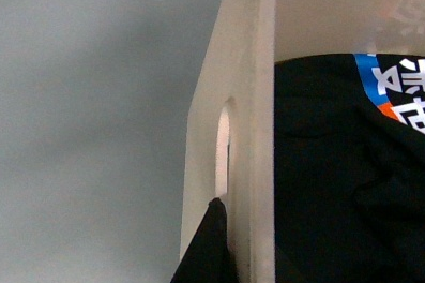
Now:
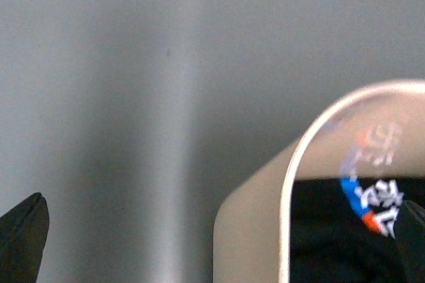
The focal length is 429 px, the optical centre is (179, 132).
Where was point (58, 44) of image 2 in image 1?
out of view
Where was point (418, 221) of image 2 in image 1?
on the gripper
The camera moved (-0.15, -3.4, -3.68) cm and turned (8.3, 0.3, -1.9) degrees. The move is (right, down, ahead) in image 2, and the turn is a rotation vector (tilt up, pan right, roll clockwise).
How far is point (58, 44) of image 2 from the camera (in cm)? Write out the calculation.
Same point in image 1: out of view, so can't triangulate
Depth by eye ≈ 41.5 cm
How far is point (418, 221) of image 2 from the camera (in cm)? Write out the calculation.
Same point in image 1: it moves with the camera, so can't triangulate
Depth by eye ≈ 9.3 cm
